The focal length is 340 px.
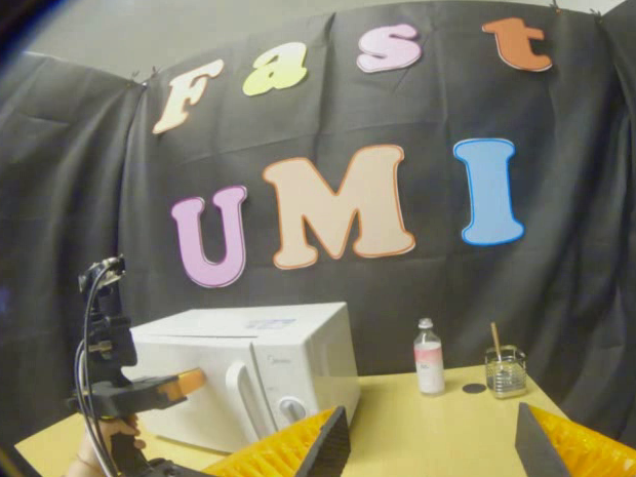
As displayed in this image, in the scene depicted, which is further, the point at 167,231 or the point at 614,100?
the point at 167,231

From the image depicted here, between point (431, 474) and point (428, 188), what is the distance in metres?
0.679

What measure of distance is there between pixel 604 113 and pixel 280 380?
40.39 inches

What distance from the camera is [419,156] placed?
2.492ft

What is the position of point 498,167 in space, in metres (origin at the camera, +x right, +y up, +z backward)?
(0.419, 0.209, -0.697)

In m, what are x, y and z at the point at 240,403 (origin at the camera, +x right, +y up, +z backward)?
(-0.133, -0.257, -0.418)

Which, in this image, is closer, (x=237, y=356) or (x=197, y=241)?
(x=237, y=356)

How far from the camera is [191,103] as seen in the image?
40.50 inches

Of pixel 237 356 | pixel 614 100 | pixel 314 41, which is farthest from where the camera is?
pixel 314 41

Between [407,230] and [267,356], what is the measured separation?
19.10 inches

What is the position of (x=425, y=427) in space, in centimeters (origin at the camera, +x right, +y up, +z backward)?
(17.0, -39.0, -48.5)

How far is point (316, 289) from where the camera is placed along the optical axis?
2.706 feet

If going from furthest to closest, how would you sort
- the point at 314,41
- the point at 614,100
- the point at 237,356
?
the point at 314,41
the point at 614,100
the point at 237,356

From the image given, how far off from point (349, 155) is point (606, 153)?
2.272 ft

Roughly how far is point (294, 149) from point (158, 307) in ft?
2.326

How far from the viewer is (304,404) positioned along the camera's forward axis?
413 mm

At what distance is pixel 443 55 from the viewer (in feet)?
2.503

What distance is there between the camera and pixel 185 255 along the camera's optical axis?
37.89 inches

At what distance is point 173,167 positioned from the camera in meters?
1.010

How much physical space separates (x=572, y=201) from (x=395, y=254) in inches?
18.68

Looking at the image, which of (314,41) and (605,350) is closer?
(605,350)

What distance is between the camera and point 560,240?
25.04 inches

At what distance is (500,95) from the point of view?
702 mm
